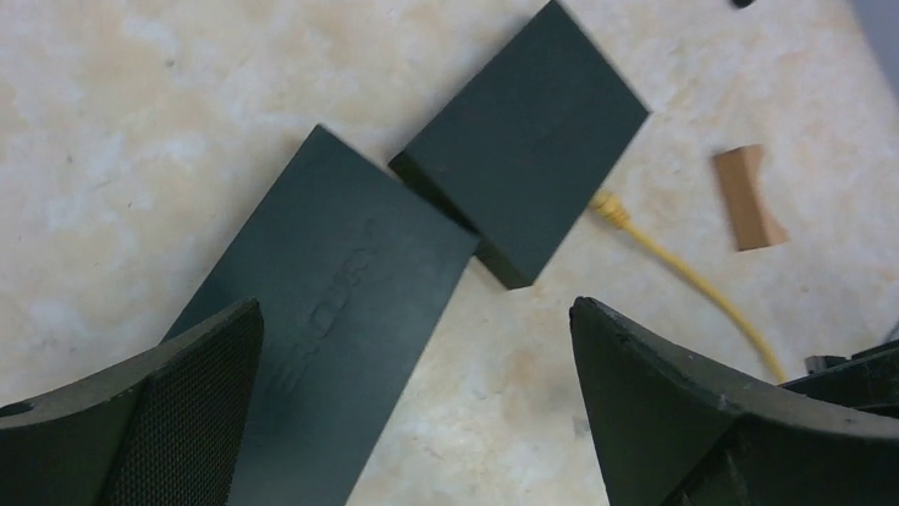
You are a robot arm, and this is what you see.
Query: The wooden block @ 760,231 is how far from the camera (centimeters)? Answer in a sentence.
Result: The wooden block @ 760,231 has a depth from the camera of 38 cm.
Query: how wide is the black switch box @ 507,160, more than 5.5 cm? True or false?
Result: true
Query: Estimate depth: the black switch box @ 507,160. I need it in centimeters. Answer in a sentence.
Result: In camera coordinates, the black switch box @ 507,160 has a depth of 29 cm.
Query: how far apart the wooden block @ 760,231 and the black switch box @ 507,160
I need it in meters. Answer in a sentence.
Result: distance from the wooden block @ 760,231 to the black switch box @ 507,160 is roughly 0.22 m
